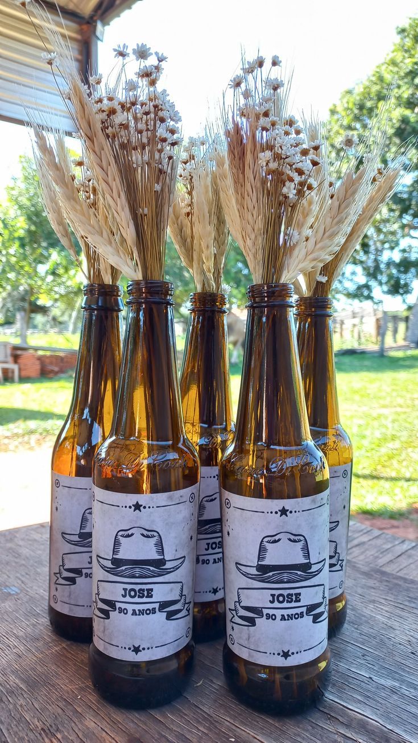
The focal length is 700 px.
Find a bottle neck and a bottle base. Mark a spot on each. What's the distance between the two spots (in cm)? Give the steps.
Bottle neck: pixel (271, 373), depth: about 39.2 cm
Bottle base: pixel (277, 684), depth: about 38.1 cm
Offset across the image: about 16.8 cm
Depth offset = 39.2 - 38.1 = 1.1 cm
Total distance = sqrt(offset across the image^2 + depth offset^2) = sqrt(16.8^2 + 1.1^2) = 16.8 cm
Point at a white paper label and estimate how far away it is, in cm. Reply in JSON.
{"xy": [276, 577], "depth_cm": 37.8}
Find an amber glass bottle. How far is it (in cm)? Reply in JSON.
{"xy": [145, 519], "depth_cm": 37.9}
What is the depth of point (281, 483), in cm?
38.1
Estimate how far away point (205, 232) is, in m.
0.44
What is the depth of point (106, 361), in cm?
45.8
